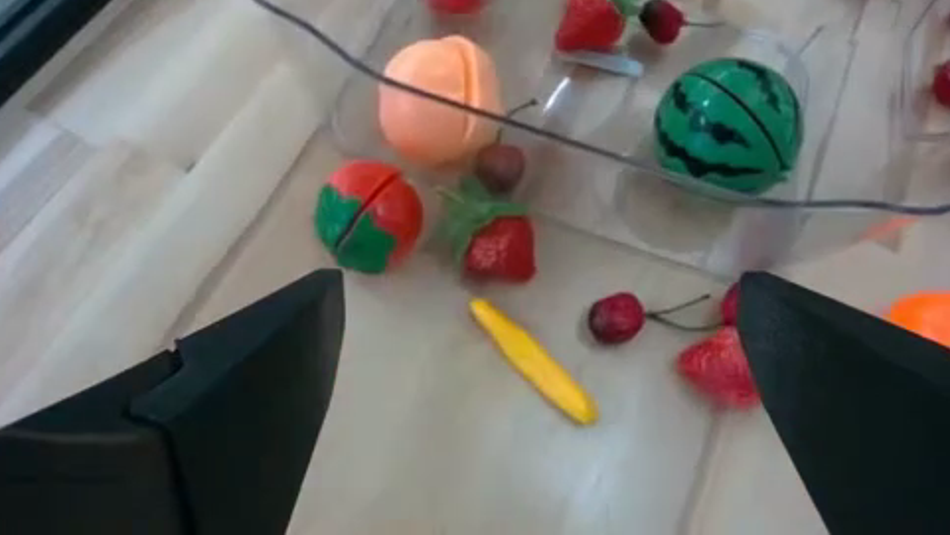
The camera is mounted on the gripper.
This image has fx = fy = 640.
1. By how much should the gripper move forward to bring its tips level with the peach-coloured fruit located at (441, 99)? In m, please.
0.161 m
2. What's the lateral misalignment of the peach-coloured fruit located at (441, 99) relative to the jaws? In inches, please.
left 1.1 in
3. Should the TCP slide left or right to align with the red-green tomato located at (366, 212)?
left
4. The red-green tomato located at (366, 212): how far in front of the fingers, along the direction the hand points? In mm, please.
134 mm
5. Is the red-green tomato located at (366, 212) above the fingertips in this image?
yes
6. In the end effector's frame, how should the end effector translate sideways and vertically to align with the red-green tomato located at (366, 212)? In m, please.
left 0.057 m; down 0.039 m
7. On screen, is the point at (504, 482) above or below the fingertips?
below
